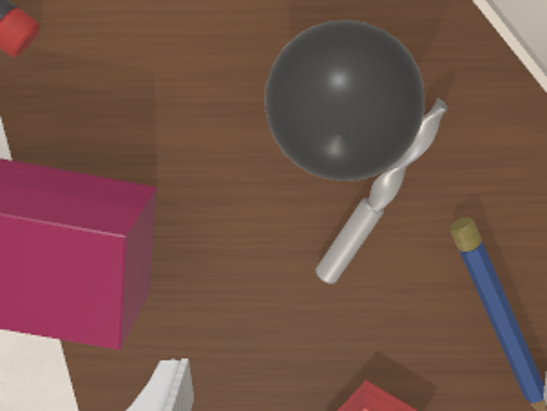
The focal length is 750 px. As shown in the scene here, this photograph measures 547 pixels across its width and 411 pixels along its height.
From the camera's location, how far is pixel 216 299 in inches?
13.73

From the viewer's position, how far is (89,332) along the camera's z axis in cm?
31.1

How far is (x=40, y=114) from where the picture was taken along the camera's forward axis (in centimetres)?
31.8

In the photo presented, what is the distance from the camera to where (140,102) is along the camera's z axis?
0.309 meters

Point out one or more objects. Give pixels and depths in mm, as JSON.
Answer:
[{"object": "ball", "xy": [345, 100], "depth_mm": 238}, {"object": "pencil", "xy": [499, 312], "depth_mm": 320}]

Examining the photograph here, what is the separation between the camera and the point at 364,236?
0.312m

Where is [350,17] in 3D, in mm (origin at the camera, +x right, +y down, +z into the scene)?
(29, -71, 281)

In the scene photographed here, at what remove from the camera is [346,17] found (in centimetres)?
28.1

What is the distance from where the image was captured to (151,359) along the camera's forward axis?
37.0 centimetres

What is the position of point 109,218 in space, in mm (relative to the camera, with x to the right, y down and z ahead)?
(-63, 5, 298)

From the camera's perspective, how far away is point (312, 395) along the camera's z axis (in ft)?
1.207
